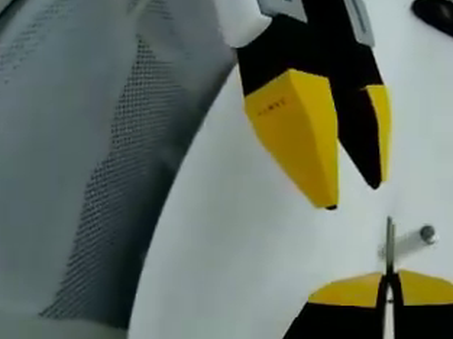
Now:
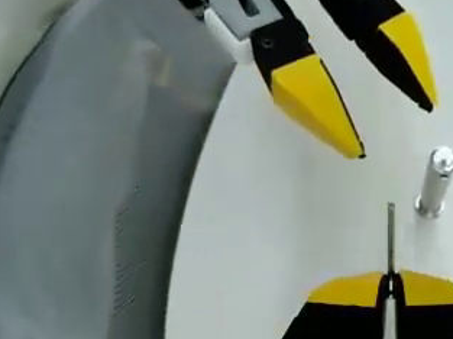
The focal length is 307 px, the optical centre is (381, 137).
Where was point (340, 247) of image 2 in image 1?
[311, 272]
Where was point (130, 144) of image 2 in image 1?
[115, 110]
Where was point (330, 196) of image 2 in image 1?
[309, 226]
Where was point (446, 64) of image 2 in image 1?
[424, 132]
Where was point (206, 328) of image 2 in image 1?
[174, 321]
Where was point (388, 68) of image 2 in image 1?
moved
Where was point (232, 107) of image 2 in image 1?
[226, 108]
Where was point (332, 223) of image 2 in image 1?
[307, 251]
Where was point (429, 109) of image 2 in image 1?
moved
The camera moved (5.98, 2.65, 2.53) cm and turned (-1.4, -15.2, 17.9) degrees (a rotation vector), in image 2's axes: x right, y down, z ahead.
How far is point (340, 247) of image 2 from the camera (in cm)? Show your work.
Same point in image 1: (311, 272)
Lens distortion: too large to triangulate
Depth by eye ≈ 17.9 cm
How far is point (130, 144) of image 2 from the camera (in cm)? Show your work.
Same point in image 1: (115, 110)
Lens distortion: too large to triangulate
Depth by eye ≈ 19.9 cm
